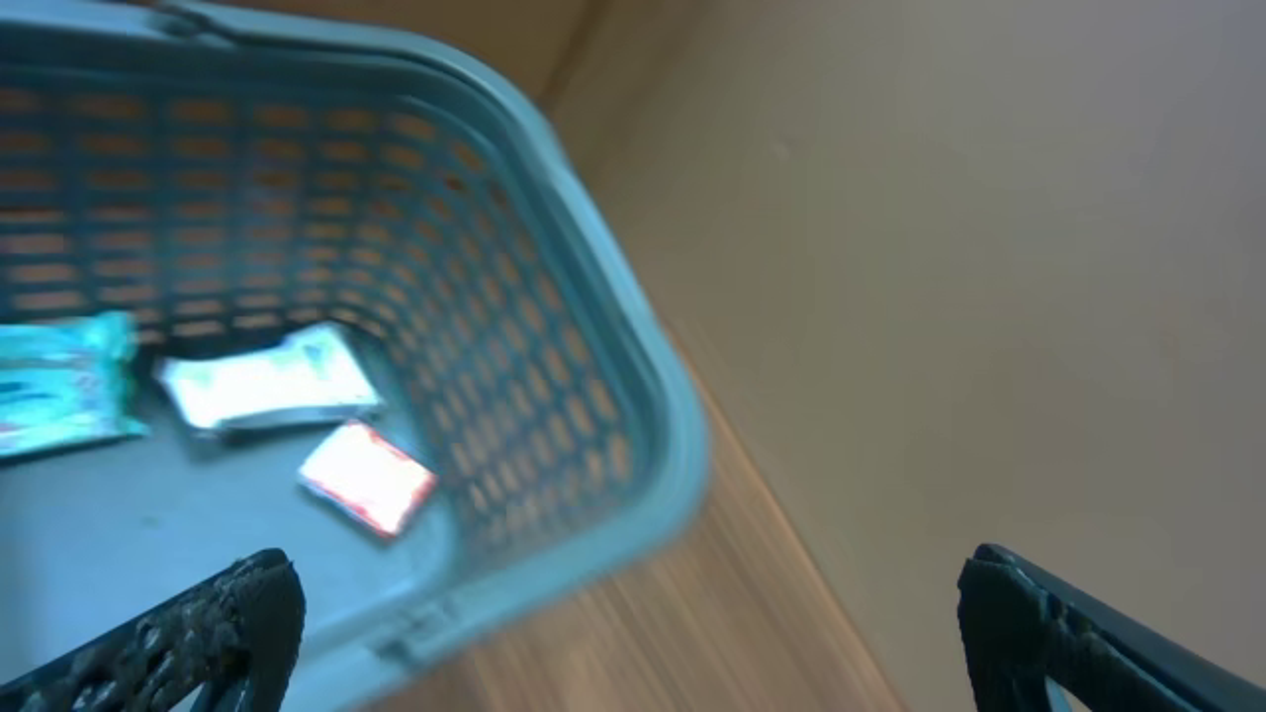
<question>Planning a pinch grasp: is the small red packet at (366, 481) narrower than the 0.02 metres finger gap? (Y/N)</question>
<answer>N</answer>
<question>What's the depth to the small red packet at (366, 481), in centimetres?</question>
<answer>44.3 centimetres</answer>
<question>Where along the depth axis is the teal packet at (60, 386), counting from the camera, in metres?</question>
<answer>0.366 metres</answer>
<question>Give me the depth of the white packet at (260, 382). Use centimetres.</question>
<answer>43.5 centimetres</answer>
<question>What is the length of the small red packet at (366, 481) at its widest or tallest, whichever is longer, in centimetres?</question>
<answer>8.0 centimetres</answer>
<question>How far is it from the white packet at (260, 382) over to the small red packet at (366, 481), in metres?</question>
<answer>0.099 metres</answer>
